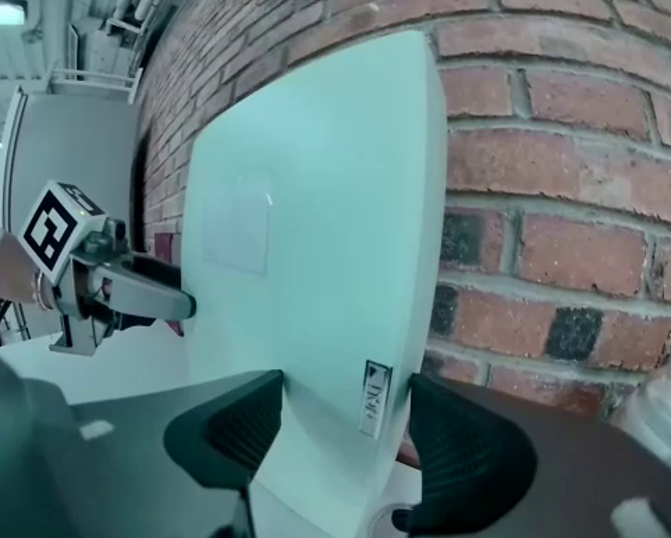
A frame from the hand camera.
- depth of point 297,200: 3.7 in.
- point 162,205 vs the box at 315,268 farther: Point 162,205.
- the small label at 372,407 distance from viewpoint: 3.0 in.
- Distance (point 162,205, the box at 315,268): 27.8 in.
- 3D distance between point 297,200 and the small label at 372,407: 3.8 in.
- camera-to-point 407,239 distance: 2.6 in.
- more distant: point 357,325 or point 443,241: Point 443,241.
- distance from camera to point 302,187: 3.6 in.
